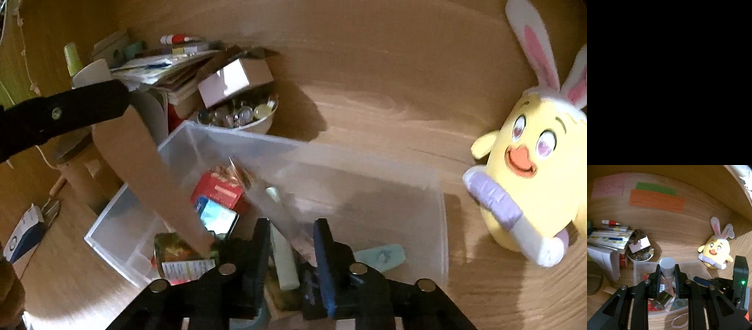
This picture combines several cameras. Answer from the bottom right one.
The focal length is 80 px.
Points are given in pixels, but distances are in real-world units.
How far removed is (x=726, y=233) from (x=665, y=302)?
1.414ft

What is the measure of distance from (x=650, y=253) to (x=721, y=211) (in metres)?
0.43

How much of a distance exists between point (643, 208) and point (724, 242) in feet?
1.30

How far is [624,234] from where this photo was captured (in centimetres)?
20.5

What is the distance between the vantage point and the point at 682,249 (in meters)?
0.42

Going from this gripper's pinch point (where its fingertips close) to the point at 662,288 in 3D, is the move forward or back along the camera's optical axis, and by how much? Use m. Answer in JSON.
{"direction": "forward", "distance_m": 0.087}

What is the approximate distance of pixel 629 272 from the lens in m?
0.26

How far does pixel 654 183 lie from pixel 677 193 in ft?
0.30

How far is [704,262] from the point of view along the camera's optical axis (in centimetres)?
38.5

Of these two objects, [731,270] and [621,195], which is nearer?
[621,195]

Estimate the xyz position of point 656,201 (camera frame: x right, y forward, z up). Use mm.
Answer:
(-45, 244, 166)

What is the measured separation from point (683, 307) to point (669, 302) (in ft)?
0.20

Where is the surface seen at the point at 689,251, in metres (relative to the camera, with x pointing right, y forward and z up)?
(0.121, 0.455, -0.027)

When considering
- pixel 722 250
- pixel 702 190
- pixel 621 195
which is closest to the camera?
pixel 621 195

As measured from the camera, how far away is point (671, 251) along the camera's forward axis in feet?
1.35

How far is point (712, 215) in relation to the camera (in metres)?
0.34

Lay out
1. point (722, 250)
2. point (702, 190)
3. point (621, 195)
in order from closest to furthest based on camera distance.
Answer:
point (621, 195) < point (702, 190) < point (722, 250)

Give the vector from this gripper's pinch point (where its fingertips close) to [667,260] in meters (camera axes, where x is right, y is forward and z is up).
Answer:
(-0.001, -0.012, 0.013)

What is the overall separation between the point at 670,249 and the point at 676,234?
0.09 m

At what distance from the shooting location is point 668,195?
23.9 centimetres

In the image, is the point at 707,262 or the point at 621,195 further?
the point at 707,262

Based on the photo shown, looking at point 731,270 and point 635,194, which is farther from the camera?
point 731,270

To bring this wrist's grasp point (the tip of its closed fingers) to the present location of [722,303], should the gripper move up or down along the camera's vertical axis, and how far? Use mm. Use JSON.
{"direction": "down", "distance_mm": 17}

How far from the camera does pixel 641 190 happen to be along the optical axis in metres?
0.20

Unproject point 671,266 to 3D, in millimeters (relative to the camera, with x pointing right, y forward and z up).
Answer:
(3, 108, -28)

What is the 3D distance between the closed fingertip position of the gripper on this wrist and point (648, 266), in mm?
128

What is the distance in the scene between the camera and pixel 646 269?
24.7 cm
